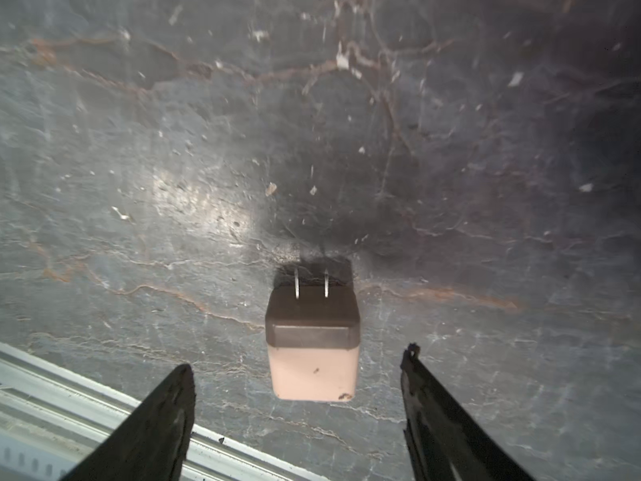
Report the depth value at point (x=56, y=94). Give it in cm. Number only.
10.4

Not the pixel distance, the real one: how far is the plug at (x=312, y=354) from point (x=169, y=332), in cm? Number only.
8.8

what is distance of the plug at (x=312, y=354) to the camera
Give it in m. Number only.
0.119

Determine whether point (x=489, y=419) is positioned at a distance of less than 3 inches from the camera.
no

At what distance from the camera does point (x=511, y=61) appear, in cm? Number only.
10.6

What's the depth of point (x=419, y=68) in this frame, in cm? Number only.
10.6

